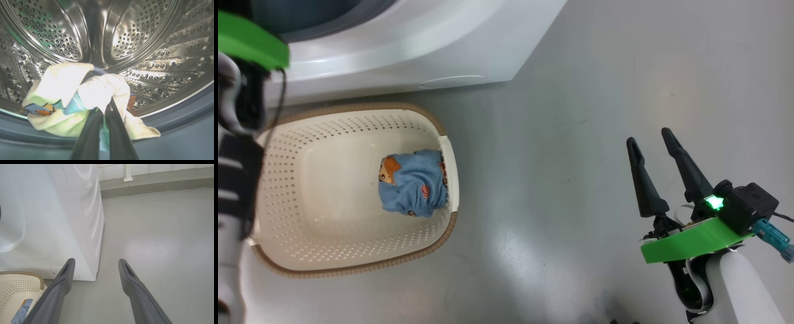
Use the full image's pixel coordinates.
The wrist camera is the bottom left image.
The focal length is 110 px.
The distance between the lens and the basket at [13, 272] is 358 millimetres.
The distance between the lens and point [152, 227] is 615 millimetres.
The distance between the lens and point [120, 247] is 546 millimetres.
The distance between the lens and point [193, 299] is 364 millimetres.
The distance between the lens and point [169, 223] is 620 millimetres.
